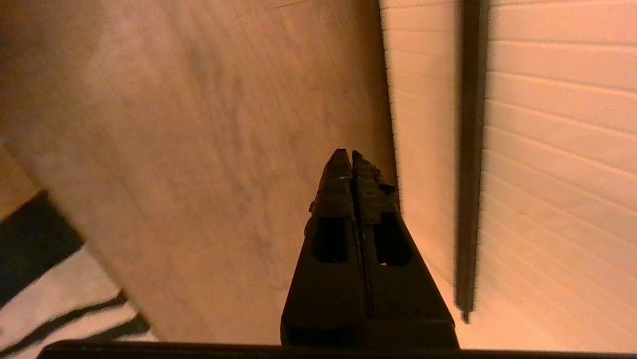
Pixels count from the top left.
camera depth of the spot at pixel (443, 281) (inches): 16.6
